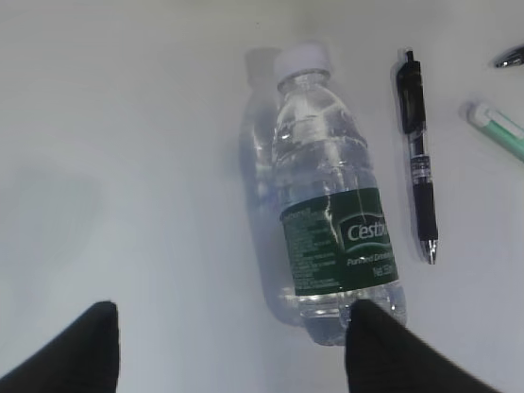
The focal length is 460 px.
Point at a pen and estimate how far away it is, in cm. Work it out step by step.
Pixel: (409, 80)
Endpoints: (406, 51), (428, 261)
Span in the image = √((428 − 406)² + (261 − 51)²) = 211 px
Actual span ≈ 14.7 cm
Depth = focal length × actual span / span in the image = 460 × 14.7 / 211 = 32.0 cm
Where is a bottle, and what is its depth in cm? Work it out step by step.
Pixel: (340, 252)
Endpoints: (279, 204), (374, 181)
Span in the image = √((374 − 279)² + (204 − 181)²) = 98 px
Actual span ≈ 5.6 cm
Depth = focal length × actual span / span in the image = 460 × 5.6 / 98 = 26.3 cm
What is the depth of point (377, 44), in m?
0.331
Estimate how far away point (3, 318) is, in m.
0.290
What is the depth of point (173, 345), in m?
0.296
